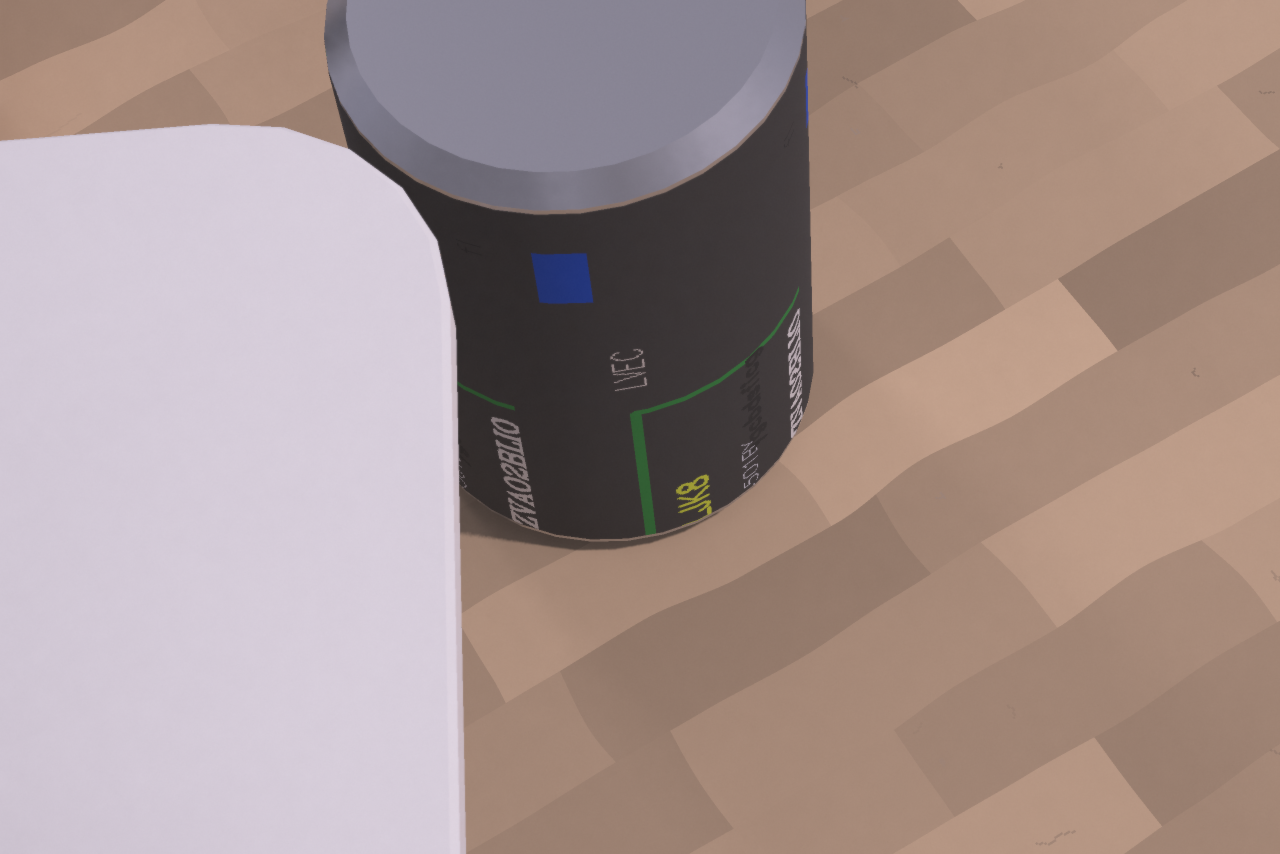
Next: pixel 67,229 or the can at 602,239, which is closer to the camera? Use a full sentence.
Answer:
Looking at pixel 67,229 and the can at 602,239, what sits nearer the lens is pixel 67,229.
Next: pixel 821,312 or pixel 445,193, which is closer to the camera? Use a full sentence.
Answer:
Looking at pixel 821,312 and pixel 445,193, what sits nearer the lens is pixel 445,193.
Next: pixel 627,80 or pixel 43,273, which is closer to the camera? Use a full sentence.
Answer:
Looking at pixel 627,80 and pixel 43,273, what sits nearer the lens is pixel 43,273.
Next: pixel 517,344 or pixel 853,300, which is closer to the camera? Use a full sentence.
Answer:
Looking at pixel 517,344 and pixel 853,300, what sits nearer the lens is pixel 517,344.
